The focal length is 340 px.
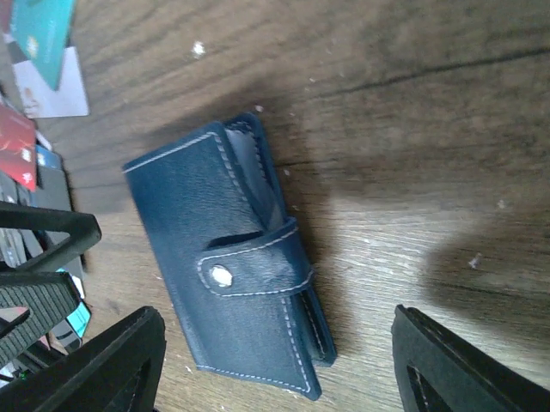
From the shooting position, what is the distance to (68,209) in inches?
9.32

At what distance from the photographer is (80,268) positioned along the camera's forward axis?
0.254 metres

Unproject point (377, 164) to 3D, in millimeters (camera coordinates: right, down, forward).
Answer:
(31, -13, 101)

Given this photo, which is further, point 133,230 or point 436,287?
point 133,230

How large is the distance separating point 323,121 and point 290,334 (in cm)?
7.3

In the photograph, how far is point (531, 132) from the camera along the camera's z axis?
3.04 inches

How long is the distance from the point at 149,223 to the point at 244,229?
55 mm

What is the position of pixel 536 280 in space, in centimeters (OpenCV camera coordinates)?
(6.8, 1.9, 8.5)

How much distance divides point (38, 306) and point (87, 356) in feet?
0.268

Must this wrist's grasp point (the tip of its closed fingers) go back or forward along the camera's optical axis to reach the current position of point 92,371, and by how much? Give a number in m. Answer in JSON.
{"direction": "back", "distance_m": 0.035}

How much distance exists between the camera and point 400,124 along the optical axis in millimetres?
93

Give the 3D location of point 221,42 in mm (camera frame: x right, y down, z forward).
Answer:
(-19, -59, 120)

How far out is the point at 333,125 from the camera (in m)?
0.105

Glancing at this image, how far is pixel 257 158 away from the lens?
0.380ft

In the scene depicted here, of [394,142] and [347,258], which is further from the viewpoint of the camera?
[347,258]

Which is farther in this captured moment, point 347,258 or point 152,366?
point 347,258

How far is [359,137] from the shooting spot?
101mm

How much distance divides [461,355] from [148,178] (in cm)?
12.0

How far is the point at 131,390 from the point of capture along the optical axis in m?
0.081

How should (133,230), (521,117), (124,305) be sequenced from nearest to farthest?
1. (521,117)
2. (133,230)
3. (124,305)

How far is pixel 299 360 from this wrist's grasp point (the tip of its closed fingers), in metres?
0.031

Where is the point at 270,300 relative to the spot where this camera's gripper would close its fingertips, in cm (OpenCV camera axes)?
(-0.3, -0.1, 2.2)

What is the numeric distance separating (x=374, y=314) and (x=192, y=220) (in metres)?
0.075

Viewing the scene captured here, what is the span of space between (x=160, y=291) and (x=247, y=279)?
0.343 feet

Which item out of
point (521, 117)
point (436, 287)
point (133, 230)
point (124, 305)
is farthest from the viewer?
point (124, 305)

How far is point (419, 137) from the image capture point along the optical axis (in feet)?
0.300

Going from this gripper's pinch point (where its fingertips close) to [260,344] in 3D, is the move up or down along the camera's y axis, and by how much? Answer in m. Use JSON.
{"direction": "down", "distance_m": 0.019}
